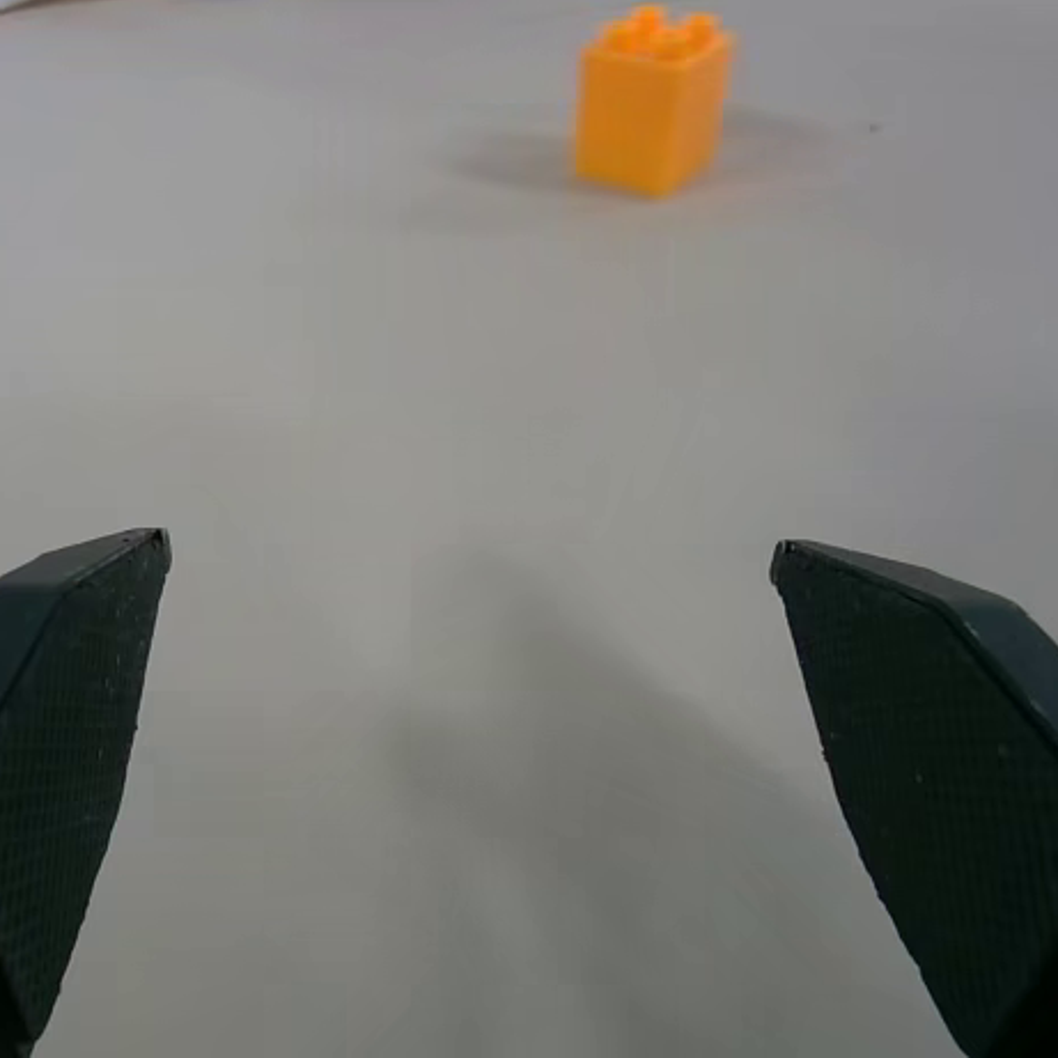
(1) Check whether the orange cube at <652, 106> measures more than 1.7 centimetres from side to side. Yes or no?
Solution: yes
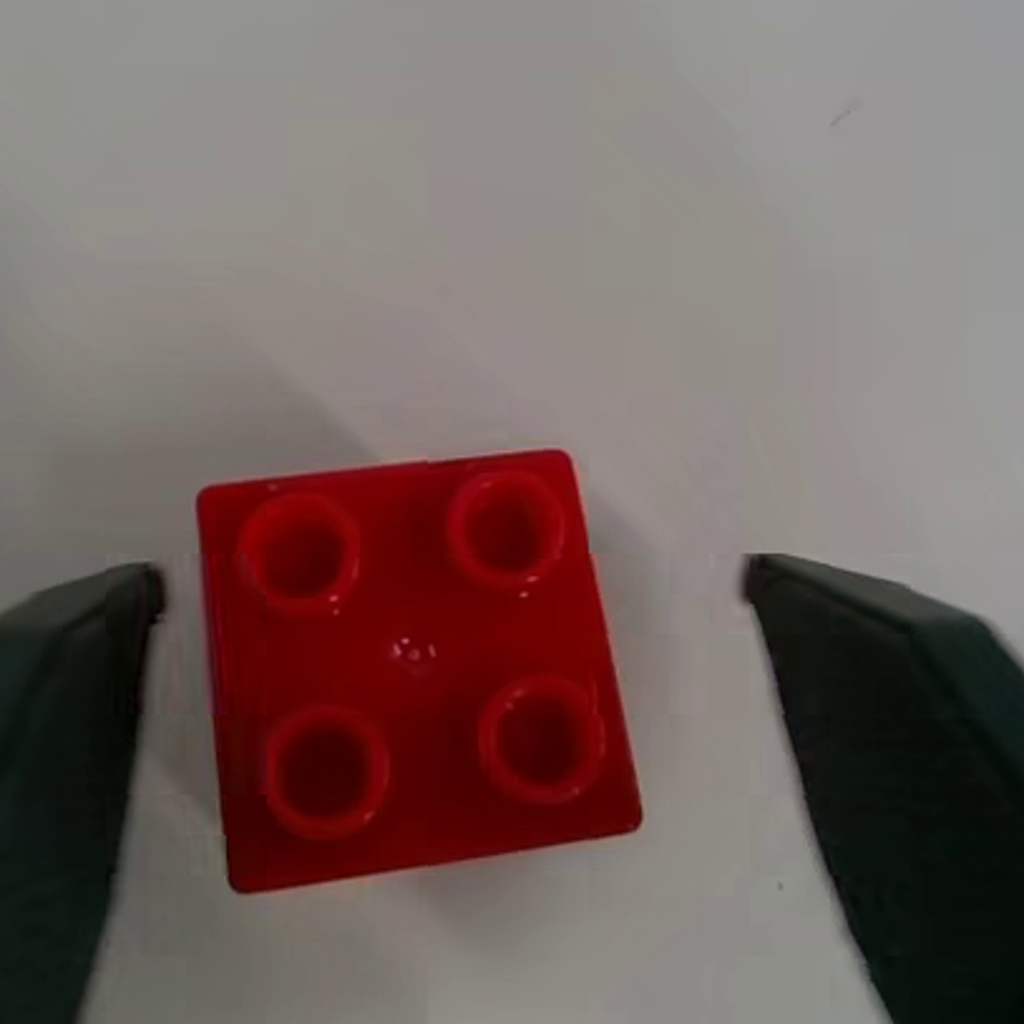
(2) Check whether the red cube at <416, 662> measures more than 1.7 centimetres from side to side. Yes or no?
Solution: yes
